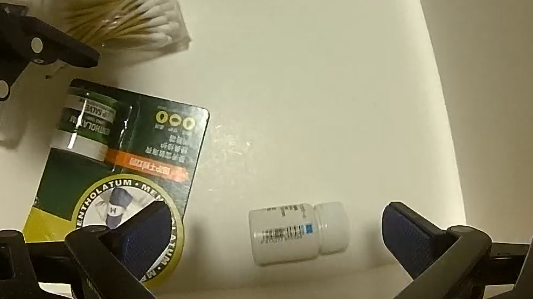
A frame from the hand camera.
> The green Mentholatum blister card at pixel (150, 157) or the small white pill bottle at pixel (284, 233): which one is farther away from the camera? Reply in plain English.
Depth comparison of the green Mentholatum blister card at pixel (150, 157) and the small white pill bottle at pixel (284, 233): the farther is the green Mentholatum blister card.
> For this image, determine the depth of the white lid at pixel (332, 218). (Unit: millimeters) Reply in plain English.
The white lid at pixel (332, 218) lies at roughly 186 millimeters from the camera.
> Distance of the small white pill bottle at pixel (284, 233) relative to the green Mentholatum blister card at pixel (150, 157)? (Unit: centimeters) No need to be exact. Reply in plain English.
The green Mentholatum blister card at pixel (150, 157) and the small white pill bottle at pixel (284, 233) sit about 9 centimeters from each other.
